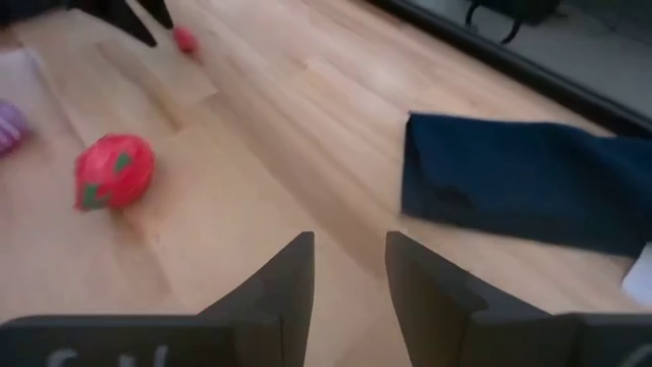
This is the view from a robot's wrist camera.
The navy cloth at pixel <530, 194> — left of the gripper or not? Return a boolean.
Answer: false
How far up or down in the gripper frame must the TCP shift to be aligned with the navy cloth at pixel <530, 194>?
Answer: down: 43 millimeters
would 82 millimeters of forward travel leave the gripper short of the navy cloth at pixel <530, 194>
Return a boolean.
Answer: true
